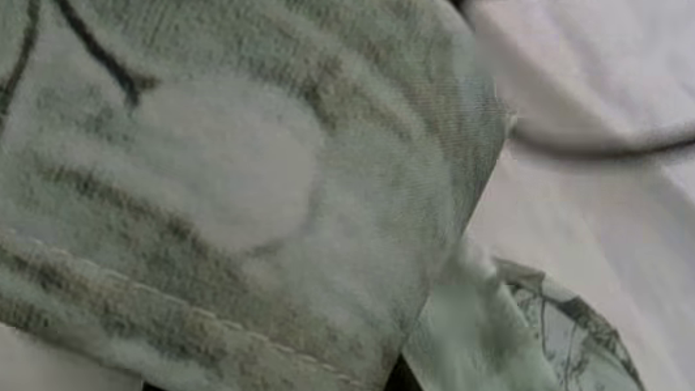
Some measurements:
How far from the camera would you say the spot at (693,47) is? [centimeters] 58.0 cm.
Less than 20 cm from the camera: is that where the spot at (579,283) is? Reply YES or NO. NO.
What's nearer the camera in this picture, the spot at (536,255) or the spot at (640,71)? The spot at (536,255).
Looking at this photo, what's the depth of the spot at (632,216)? [centimeters] 50.3 cm.
